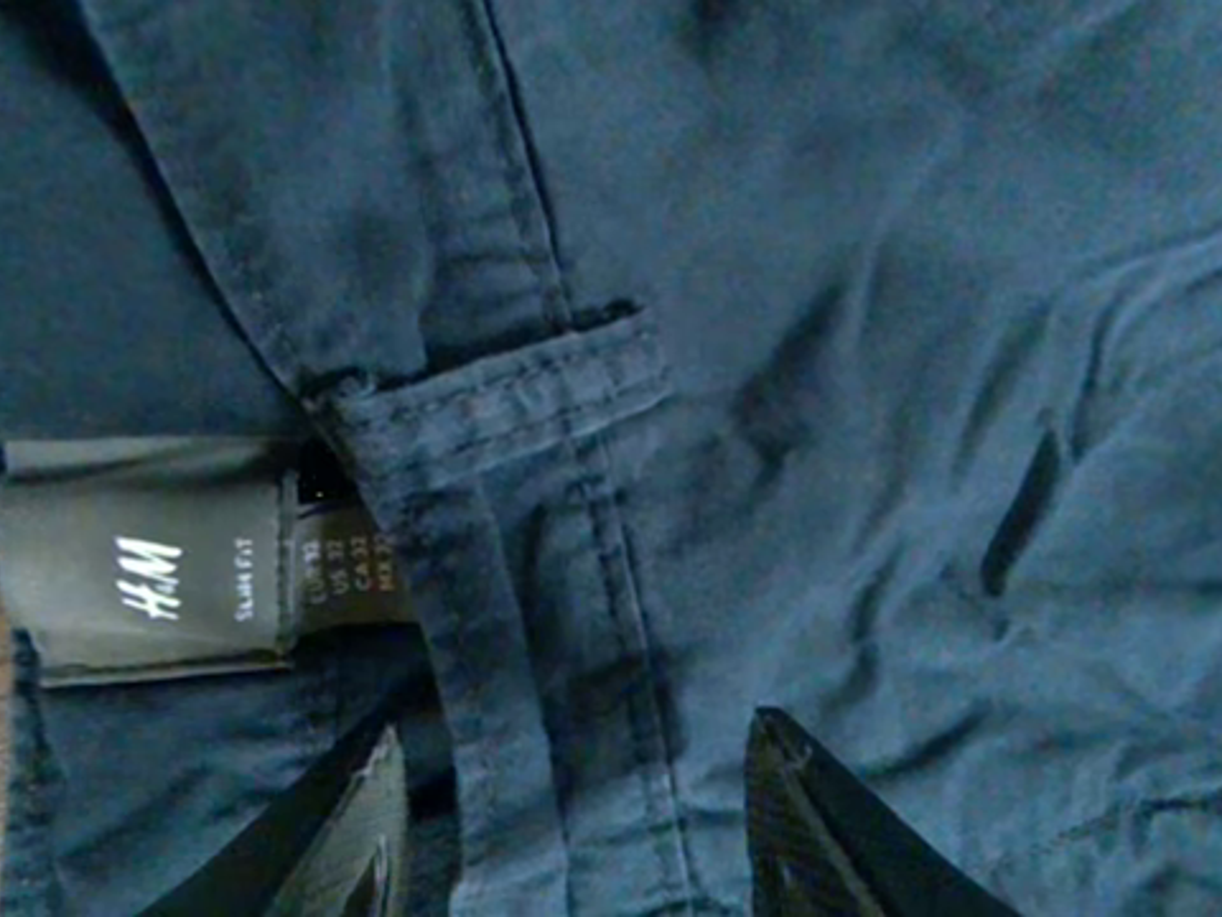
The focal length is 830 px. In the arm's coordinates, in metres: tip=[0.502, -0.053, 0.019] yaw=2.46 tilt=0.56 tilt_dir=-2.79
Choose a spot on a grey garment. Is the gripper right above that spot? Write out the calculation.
Grey garment: pixel (821, 327)
Spot straight below the gripper: (540, 712)
Error right in the picture ≈ 0.044 m
Error up in the picture ≈ 0.054 m
Picture right, in the arm's axes = (cos(yaw), sin(yaw)) = (cos(2.46), sin(2.46)) = (-0.777, 0.630)
Picture up, in the arm's axes = (-sin(yaw), cos(yaw)) = (-0.630, -0.777)
Move = error right × picture right + error up × picture up = 0.044 × (-0.777, 0.630) + 0.054 × (-0.630, -0.777) = (-0.068, -0.014) m
New position = tip + move = (0.502, -0.053) + (-0.068, -0.014) = (0.434, -0.067) m
Length of the move = √((-0.068)² + (-0.014)²) = 0.069 m
Lined up (within 0.02 m)? 0.069 ≥ 0.02, so no
